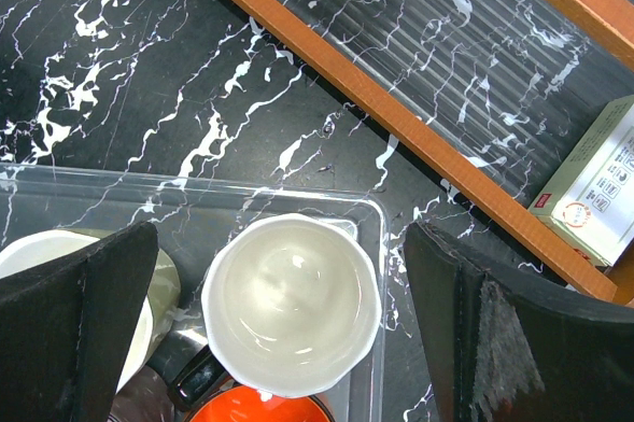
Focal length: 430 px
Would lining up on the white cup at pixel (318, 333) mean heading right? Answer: yes
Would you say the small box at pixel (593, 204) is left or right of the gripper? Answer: right
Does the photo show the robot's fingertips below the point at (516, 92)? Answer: yes
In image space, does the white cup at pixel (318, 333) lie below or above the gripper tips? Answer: below
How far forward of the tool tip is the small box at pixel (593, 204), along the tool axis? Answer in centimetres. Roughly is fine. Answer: about 8 cm
